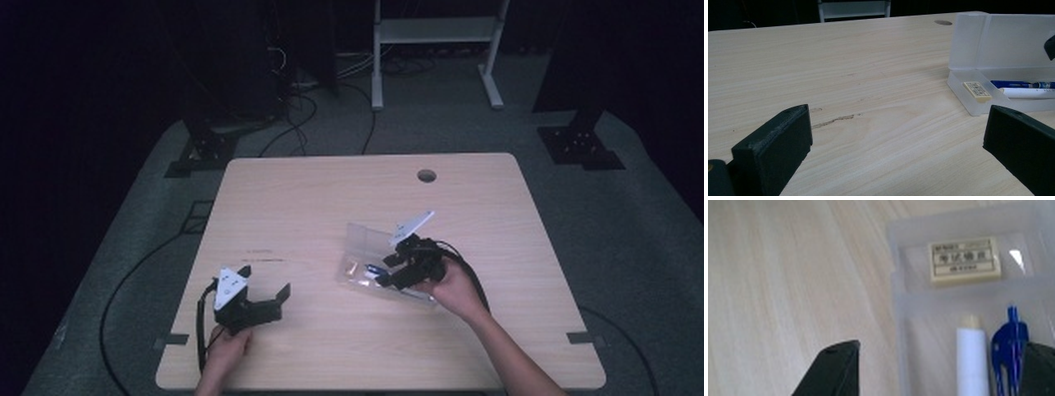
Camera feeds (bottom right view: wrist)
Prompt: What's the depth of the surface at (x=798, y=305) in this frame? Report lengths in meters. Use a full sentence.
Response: Relative to the camera, the surface at (x=798, y=305) sits at a depth of 0.197 m.

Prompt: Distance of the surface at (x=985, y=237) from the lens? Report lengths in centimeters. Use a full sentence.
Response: Measured from the camera, the surface at (x=985, y=237) is 19.8 cm away.

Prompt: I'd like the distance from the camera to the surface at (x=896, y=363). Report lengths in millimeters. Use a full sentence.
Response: The camera sees the surface at (x=896, y=363) at a depth of 173 mm.

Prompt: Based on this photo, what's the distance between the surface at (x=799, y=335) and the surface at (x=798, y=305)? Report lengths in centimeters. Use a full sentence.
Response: The real-world distance between the surface at (x=799, y=335) and the surface at (x=798, y=305) is approximately 1.7 cm.

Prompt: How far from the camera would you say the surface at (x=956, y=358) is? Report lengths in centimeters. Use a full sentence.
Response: The distance between the lens and the surface at (x=956, y=358) is 16.9 cm.

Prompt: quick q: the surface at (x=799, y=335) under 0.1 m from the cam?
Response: no

